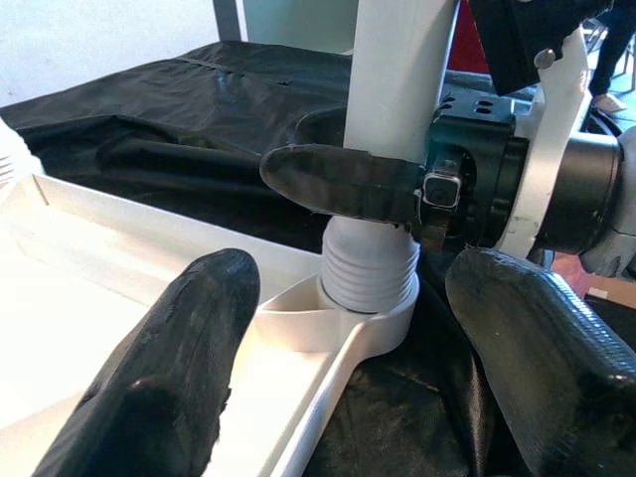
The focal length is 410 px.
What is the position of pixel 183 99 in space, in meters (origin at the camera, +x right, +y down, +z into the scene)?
(-0.164, -0.165, 0.475)

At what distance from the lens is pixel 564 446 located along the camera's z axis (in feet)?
0.202

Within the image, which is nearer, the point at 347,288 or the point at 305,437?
the point at 305,437

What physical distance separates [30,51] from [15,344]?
0.525 metres

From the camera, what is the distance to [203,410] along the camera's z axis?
0.065 metres

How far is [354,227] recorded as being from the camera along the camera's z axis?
0.584 feet

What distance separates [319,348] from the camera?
7.99 inches

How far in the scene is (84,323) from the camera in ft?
0.733

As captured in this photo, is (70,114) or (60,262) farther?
(70,114)

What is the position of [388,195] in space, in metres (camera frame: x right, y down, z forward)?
(0.024, -0.016, 0.147)

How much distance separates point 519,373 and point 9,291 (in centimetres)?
28.2

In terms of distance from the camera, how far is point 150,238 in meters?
0.266

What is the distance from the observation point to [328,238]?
19.4 centimetres

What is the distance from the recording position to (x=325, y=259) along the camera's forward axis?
201 mm

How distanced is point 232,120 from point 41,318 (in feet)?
0.883

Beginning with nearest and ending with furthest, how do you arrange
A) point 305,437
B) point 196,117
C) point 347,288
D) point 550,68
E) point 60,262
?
point 550,68 → point 305,437 → point 347,288 → point 60,262 → point 196,117

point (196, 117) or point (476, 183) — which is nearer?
point (476, 183)

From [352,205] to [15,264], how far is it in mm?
241

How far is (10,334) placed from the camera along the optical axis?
217mm

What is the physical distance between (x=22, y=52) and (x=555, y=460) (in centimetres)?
71.8

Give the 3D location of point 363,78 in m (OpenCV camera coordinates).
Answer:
(0.016, -0.061, 0.152)

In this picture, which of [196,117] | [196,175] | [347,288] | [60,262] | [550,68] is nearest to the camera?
[550,68]

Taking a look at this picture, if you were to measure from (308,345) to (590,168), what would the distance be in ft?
0.464
